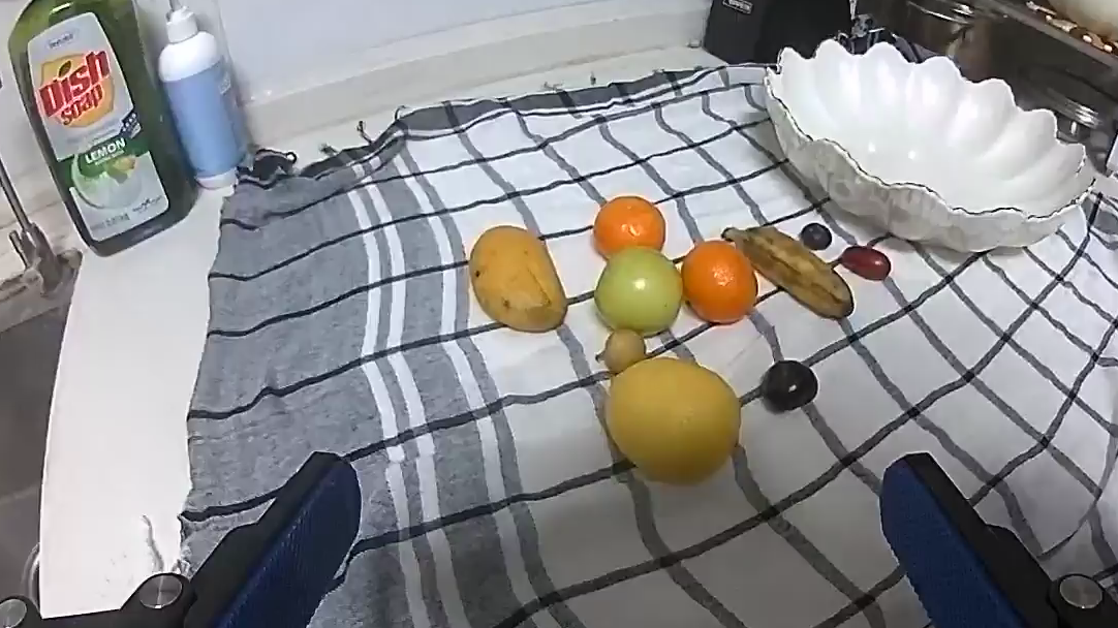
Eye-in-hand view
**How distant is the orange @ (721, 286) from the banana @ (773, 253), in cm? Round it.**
6cm

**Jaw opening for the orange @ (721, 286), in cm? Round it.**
4cm

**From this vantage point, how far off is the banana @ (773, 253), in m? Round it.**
0.38m

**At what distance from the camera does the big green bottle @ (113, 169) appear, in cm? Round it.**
37cm

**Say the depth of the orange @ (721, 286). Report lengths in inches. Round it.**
14in

